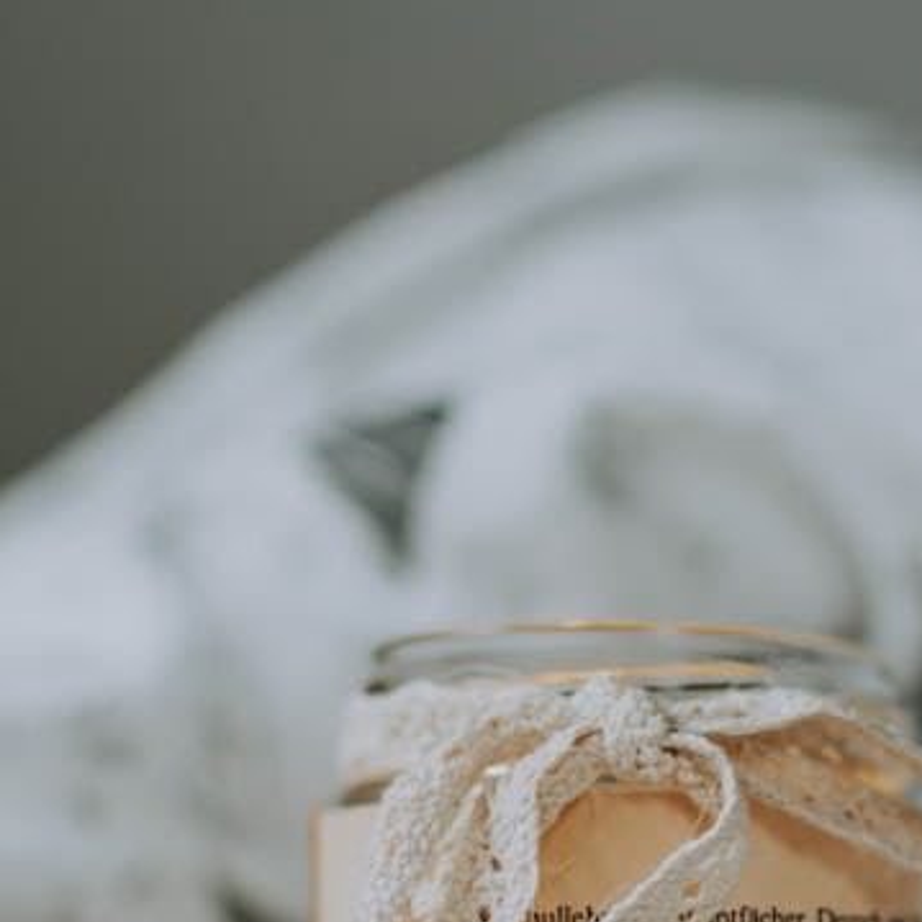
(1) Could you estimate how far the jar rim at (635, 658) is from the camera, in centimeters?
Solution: approximately 36.4 cm
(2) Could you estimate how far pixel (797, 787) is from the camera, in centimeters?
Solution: approximately 34.6 cm
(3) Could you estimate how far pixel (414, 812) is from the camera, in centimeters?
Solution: approximately 33.9 cm
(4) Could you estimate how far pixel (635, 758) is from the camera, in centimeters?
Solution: approximately 33.6 cm
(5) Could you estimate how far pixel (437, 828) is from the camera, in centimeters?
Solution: approximately 33.9 cm
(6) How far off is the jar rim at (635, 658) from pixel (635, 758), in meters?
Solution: approximately 0.030 m
